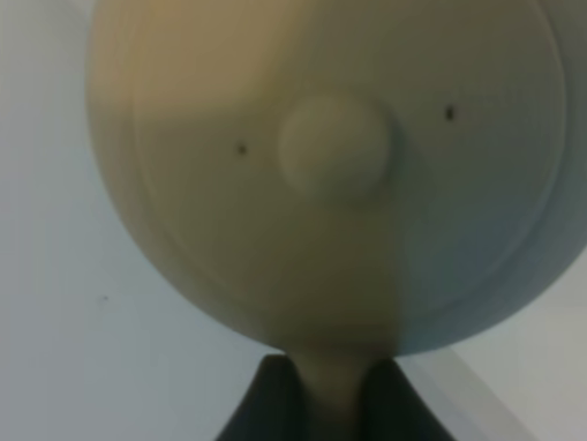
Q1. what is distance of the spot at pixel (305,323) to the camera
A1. 0.113 meters

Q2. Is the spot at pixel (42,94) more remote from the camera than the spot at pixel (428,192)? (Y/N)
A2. Y

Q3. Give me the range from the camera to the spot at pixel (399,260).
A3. 0.107 meters

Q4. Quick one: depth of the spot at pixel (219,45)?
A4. 0.099 meters

